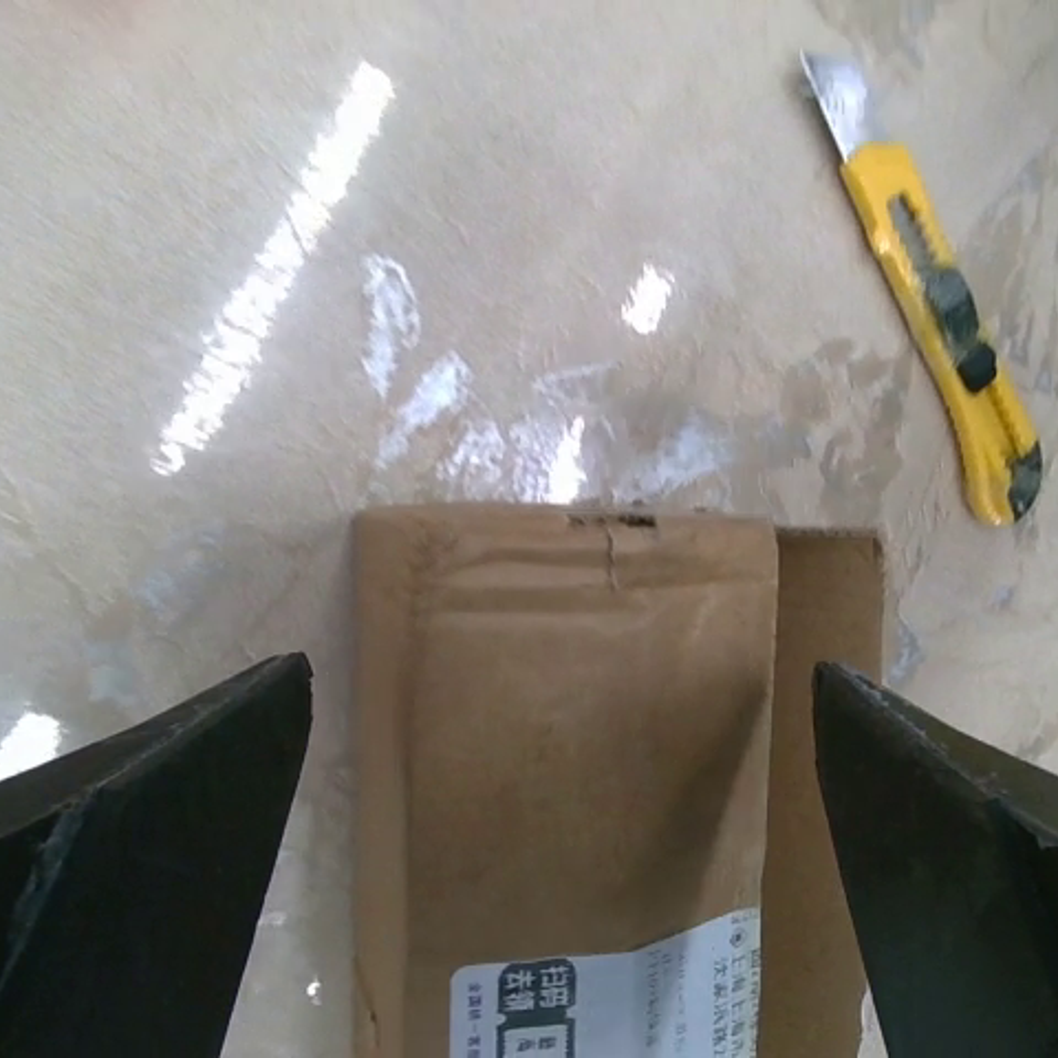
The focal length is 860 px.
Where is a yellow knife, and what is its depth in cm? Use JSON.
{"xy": [999, 450], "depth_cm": 27.8}
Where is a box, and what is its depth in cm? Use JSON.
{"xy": [587, 799], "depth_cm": 14.6}
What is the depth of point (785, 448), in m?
0.255
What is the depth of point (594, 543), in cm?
14.3
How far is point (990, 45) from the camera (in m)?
0.282
